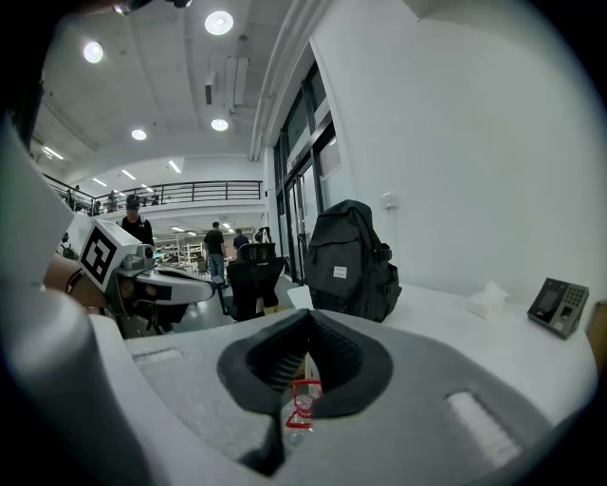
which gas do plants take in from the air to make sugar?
carbon dioxide
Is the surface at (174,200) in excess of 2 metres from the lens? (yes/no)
Yes.
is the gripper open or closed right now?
the gripper looks partly open, with a gap between its black fingers.
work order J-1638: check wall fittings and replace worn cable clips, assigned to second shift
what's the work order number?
the work order number is J-1638.
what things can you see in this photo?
there's a dark bag, a keypad device, a white table, an office chair, a few people, a railing and some ceiling lights.
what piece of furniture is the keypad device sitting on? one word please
table
